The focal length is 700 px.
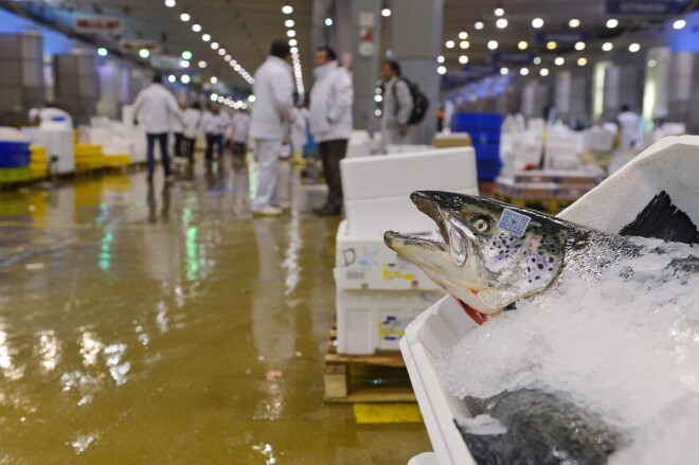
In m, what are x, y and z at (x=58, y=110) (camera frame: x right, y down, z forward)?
(-6.67, -2.80, 15.97)

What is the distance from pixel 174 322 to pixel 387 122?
540cm

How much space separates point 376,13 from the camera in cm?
1422

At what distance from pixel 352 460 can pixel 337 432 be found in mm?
238

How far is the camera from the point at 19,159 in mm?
10891

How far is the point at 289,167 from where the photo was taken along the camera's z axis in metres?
18.8

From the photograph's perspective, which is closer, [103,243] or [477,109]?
[103,243]

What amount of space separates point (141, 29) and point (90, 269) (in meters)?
27.9

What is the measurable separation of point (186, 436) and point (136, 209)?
268 inches

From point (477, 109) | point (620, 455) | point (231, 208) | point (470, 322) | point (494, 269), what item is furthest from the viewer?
point (477, 109)

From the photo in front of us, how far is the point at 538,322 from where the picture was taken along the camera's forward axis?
1.24 m

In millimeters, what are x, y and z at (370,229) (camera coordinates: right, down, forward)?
(94, -14, 3158)

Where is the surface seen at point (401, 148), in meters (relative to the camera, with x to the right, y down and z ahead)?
(0.48, -0.77, 6.39)

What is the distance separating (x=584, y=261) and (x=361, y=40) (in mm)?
13603

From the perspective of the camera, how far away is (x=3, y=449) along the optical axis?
98.3 inches

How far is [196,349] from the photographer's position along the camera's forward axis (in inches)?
141

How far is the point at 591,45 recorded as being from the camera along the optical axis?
30.3 m

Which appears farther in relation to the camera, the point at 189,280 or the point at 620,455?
the point at 189,280

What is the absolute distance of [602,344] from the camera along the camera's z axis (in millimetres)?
1117

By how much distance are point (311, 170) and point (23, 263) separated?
376 inches

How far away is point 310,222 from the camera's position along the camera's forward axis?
25.7 feet

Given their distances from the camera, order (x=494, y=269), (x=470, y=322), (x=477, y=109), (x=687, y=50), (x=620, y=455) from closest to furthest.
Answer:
(x=620, y=455), (x=494, y=269), (x=470, y=322), (x=687, y=50), (x=477, y=109)
